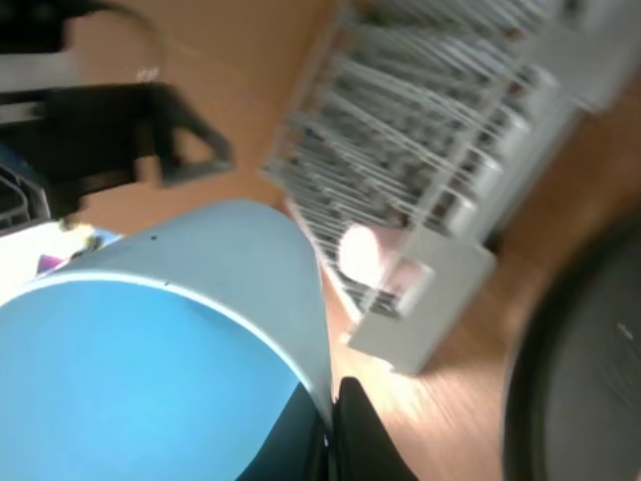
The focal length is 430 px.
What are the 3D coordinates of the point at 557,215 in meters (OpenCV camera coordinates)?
(0.210, -0.022, 0.379)

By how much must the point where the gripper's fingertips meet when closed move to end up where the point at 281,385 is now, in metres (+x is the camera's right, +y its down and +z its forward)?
(-0.013, 0.008, 0.034)

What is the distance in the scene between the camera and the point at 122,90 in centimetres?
25.9

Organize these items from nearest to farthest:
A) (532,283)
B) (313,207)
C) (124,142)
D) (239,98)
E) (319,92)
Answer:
(124,142) → (532,283) → (313,207) → (319,92) → (239,98)

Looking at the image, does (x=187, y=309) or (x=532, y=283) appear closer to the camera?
(x=187, y=309)

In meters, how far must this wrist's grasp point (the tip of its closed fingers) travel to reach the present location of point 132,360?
0.065

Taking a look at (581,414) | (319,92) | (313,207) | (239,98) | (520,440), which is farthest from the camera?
(239,98)

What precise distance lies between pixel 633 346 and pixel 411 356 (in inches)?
8.03

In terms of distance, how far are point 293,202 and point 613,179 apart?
0.484 m

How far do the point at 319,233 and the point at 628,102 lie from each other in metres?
0.413

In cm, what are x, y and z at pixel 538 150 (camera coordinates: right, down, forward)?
(19.1, -7.9, 37.3)

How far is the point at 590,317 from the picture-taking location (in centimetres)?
32.5

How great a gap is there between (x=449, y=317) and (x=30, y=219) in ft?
1.209

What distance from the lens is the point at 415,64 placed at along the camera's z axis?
564 mm

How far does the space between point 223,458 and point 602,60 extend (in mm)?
403

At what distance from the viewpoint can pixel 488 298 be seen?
418mm

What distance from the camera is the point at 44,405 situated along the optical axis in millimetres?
109

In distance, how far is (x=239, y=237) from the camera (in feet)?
0.355

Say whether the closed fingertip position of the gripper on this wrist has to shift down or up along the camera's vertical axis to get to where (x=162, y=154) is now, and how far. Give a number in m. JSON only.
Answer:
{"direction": "up", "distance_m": 0.090}

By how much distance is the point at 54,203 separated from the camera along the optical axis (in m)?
0.182

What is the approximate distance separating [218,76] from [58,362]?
80.7 centimetres

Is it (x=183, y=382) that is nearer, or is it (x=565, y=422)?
(x=183, y=382)

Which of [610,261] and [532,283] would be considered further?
[532,283]

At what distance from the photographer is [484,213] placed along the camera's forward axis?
1.276 ft

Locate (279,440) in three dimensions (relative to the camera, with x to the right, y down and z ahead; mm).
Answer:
(-6, 30, 65)

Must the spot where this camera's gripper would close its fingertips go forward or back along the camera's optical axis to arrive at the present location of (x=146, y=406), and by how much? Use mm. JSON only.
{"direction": "forward", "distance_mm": 29}

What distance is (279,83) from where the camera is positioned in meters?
0.859
